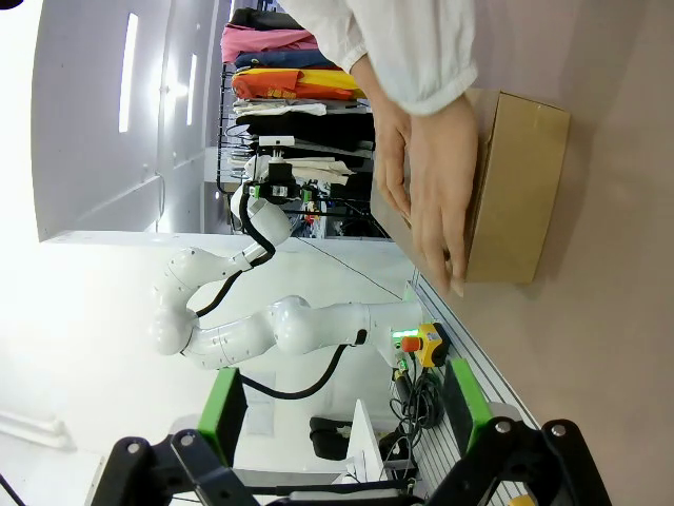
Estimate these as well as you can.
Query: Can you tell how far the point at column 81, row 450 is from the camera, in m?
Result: Roughly 2.285 m
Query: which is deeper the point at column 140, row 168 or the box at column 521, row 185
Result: The point at column 140, row 168
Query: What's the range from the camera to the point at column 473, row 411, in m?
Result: Roughly 0.106 m
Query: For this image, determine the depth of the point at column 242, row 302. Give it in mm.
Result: Roughly 1941 mm
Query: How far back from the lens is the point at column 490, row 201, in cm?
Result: Roughly 32.3 cm
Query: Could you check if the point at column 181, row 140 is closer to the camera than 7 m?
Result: Yep
